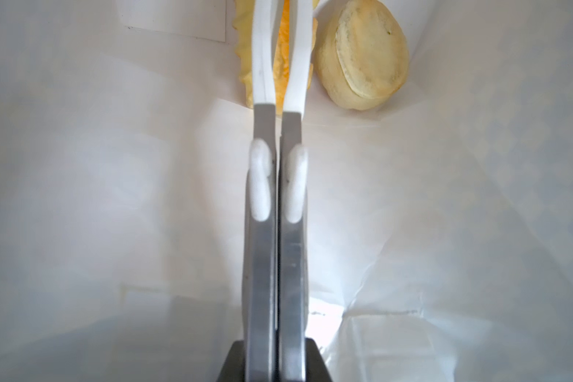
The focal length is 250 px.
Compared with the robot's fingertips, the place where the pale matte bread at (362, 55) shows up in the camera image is higher.
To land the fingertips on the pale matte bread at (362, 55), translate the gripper 3.3 inches right, 4.3 inches up and 7.3 inches forward.
